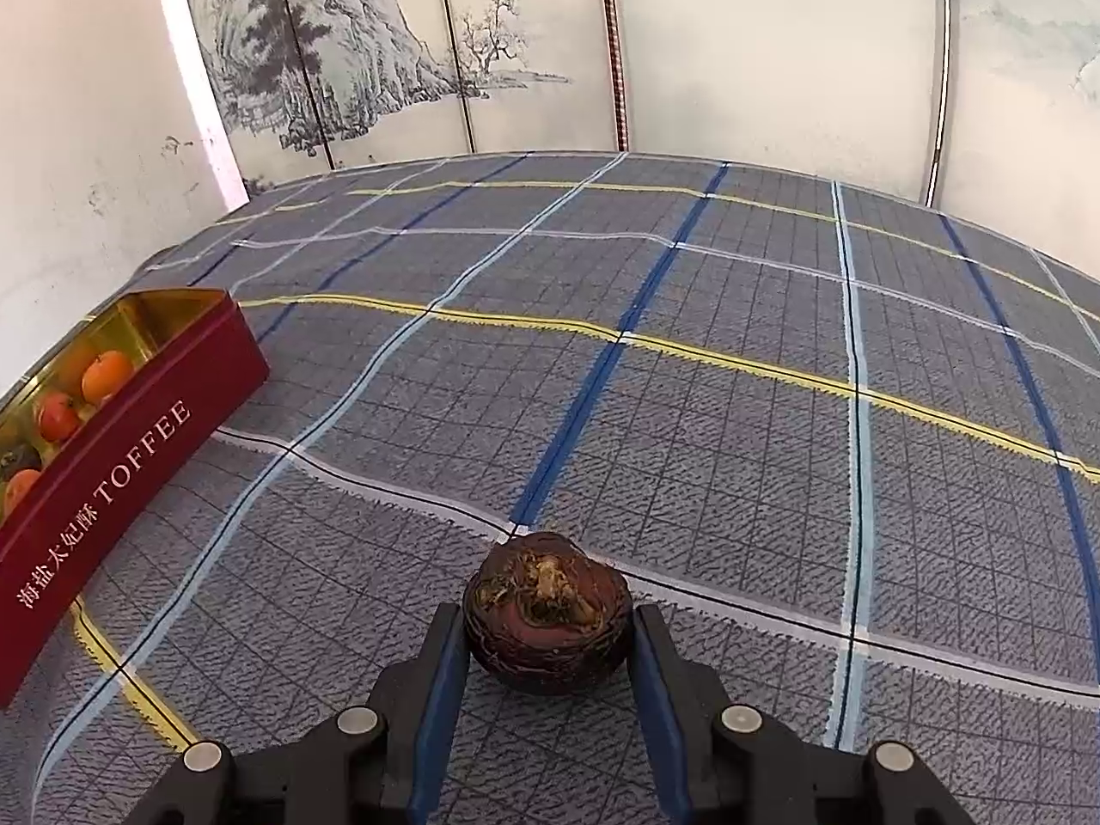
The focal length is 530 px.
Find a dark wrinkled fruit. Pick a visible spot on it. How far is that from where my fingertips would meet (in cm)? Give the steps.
Where the fingertips would meet: pixel (550, 632), depth ≈ 12.9 cm
Dark wrinkled fruit: pixel (547, 614), depth ≈ 10.5 cm
Forward = object depth - fingertip depth = 10.5 - 12.9 = -2.4 cm
Right of the fingertips ≈ -0.1 cm
Down from the fingertips ≈ -1.1 cm
Total distance = √(forward² + right² + down²) = √((-2.4)² + (-0.1)² + (-1.1)²) = 2.6 cm
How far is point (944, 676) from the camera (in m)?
0.109
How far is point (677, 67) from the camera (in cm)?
59.0
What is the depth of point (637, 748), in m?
0.114
